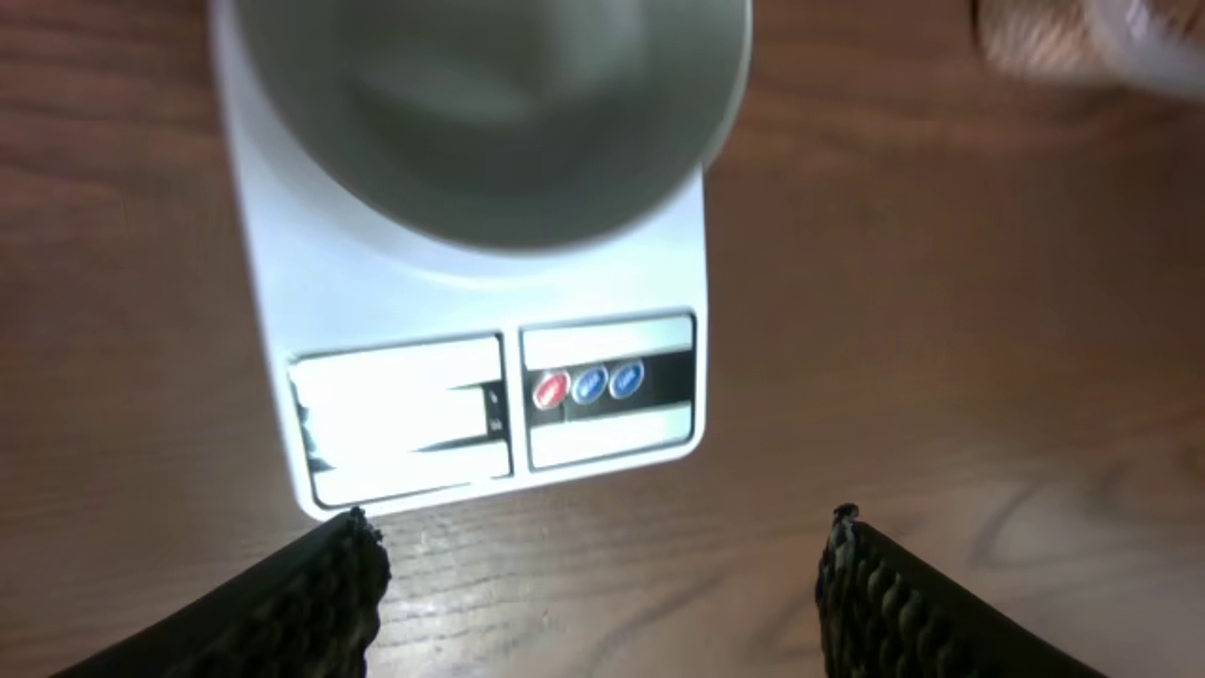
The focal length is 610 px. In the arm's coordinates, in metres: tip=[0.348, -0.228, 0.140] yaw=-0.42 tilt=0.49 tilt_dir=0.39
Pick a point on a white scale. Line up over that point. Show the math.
White scale: pixel (486, 373)
Spot straight below the gripper: (478, 400)
Offset right in the picture ~ 0.002 m
Offset up in the picture ~ 0.010 m
Picture right, in the arm's axes = (cos(yaw), sin(yaw)) = (cos(-0.42), sin(-0.42)) = (0.913, -0.408)
Picture up, in the arm's axes = (-sin(yaw), cos(yaw)) = (0.408, 0.913)
Move = offset right * picture right + offset up * picture up = 0.002 * (0.913, -0.408) + 0.010 * (0.408, 0.913) = (0.006, 0.008) m
Target = tip + move = (0.348, -0.228) + (0.006, 0.008) = (0.354, -0.220) m
Length of the move = sqrt(0.006**2 + 0.008**2) = 0.010 m
Lined up to begin with (within 0.02 m)? 0.010 < 0.02, so yes
